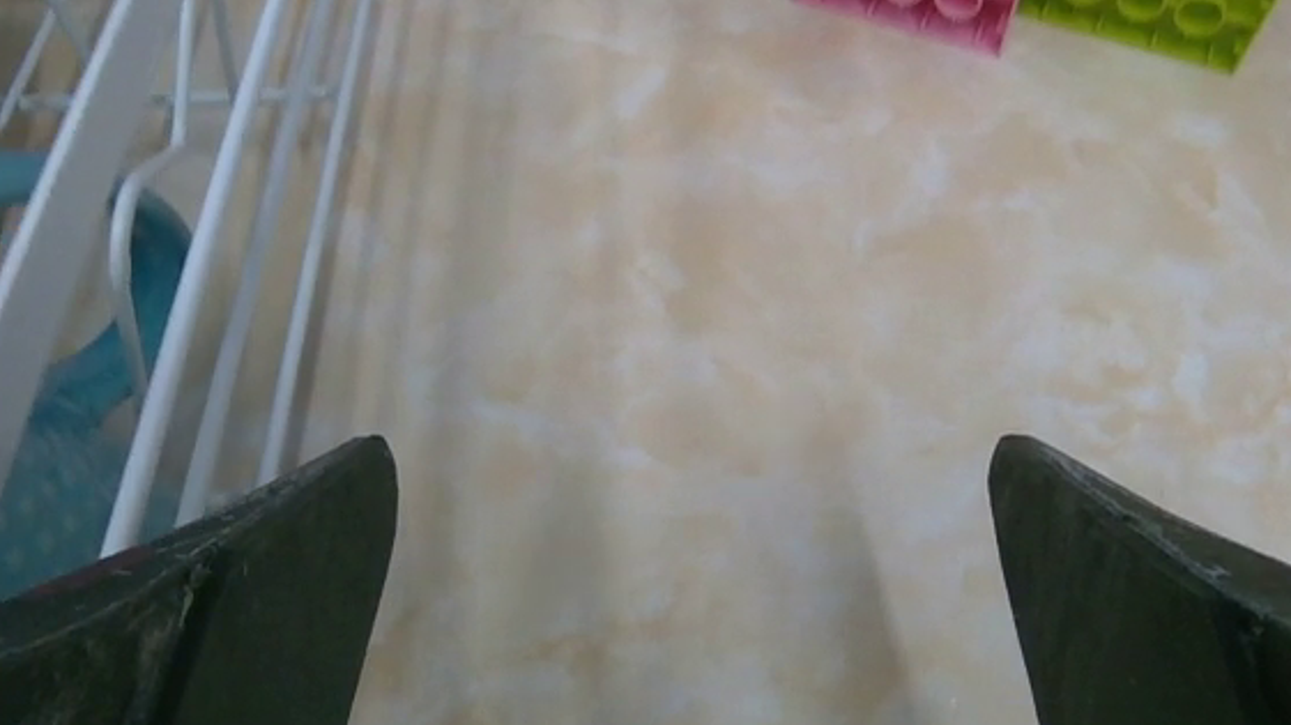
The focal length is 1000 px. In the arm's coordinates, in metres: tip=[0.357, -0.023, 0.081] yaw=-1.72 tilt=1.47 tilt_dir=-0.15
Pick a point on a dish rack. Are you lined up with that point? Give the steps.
Dish rack: at (309, 35)
Where the gripper would land if it went straight down: (704, 610)
Offset right in the image ≈ -0.109 m
Offset up in the image ≈ 0.151 m
Image right, in the arm's axes = (cos(yaw), sin(yaw)) = (cos(-1.72), sin(-1.72)) = (-0.149, -0.989)
Image up, in the arm's axes = (-sin(yaw), cos(yaw)) = (0.989, -0.149)
Move = offset right × image right + offset up × image up = -0.109 × (-0.149, -0.989) + 0.151 × (0.989, -0.149) = (0.166, 0.085) m
Goal = tip + move = (0.357, -0.023) + (0.166, 0.085) = (0.523, 0.062) m
Distance to move = √(0.166² + 0.085²) = 0.186 m
Lined up (within 0.02 m)? 0.186 ≥ 0.02, so no
